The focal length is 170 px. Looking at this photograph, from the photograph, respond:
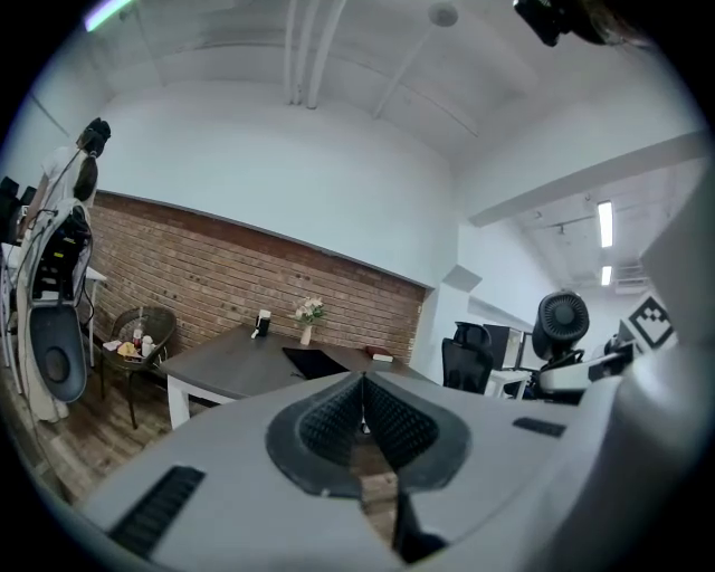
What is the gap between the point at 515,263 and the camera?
195.8cm

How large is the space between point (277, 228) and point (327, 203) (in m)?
0.412

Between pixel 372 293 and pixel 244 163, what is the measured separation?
4.862 feet

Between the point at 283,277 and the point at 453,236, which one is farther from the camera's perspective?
the point at 453,236

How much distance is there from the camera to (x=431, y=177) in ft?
5.134

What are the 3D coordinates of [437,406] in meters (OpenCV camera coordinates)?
(0.034, 0.053, 0.061)

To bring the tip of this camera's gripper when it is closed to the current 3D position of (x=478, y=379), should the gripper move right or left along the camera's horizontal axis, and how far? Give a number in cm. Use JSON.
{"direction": "right", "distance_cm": 76.7}

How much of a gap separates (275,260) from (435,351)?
4.894 ft

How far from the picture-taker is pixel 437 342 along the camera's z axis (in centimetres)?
134.4

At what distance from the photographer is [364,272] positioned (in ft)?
4.560

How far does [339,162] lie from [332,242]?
0.740 m

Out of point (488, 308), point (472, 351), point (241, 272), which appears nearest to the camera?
point (472, 351)

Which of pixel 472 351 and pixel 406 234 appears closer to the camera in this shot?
pixel 472 351

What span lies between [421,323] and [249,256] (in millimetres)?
1548

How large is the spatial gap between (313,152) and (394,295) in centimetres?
142.3

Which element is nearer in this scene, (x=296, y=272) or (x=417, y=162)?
(x=296, y=272)

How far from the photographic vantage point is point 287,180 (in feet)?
3.558

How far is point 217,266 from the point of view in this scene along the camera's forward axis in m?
1.015

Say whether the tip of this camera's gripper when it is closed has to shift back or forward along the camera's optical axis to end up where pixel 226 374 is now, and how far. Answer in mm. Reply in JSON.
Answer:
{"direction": "forward", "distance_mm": 314}

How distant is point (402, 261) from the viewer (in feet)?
4.434

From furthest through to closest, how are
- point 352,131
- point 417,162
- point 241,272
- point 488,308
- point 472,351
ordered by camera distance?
1. point 488,308
2. point 417,162
3. point 352,131
4. point 241,272
5. point 472,351

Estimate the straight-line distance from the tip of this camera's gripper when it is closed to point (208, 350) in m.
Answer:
0.756

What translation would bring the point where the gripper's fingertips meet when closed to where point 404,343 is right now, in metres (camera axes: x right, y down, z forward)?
(0.414, 0.471, 1.361)

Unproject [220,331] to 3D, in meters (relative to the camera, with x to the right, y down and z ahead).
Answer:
(-1.000, 0.324, 0.994)

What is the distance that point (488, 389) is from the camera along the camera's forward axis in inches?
51.27

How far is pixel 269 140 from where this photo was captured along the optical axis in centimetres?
103.9

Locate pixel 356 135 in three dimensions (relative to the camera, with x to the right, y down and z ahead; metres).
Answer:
(-0.020, -1.465, 1.305)
